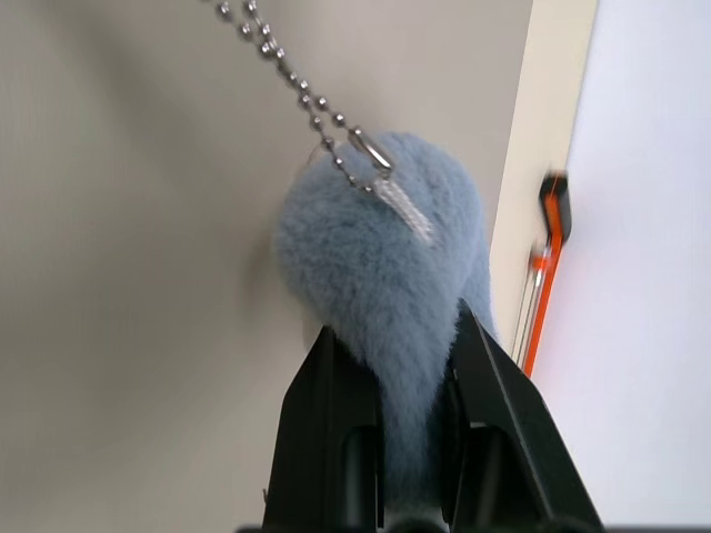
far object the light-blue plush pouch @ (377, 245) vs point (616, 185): Point (616, 185)
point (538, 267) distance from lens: 0.479 m
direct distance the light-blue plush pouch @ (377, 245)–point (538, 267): 0.460 m
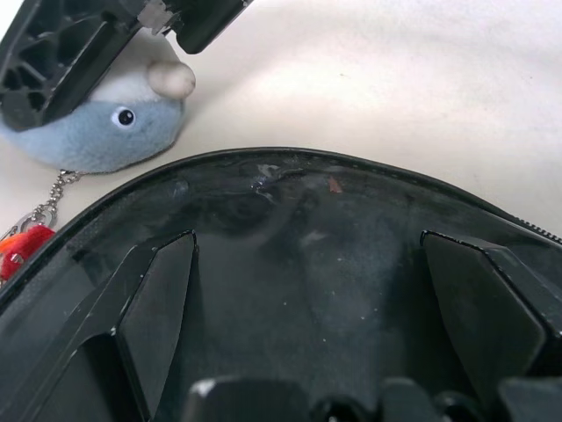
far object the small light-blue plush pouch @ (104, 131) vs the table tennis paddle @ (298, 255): The small light-blue plush pouch
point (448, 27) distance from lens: 0.216 m
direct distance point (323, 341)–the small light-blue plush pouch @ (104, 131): 0.109 m
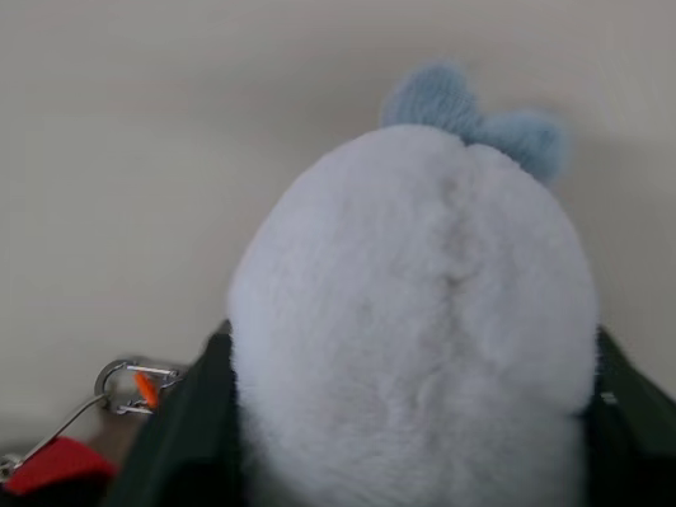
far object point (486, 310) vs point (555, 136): Point (555, 136)
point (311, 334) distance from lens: 0.063 m
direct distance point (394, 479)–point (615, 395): 0.032 m
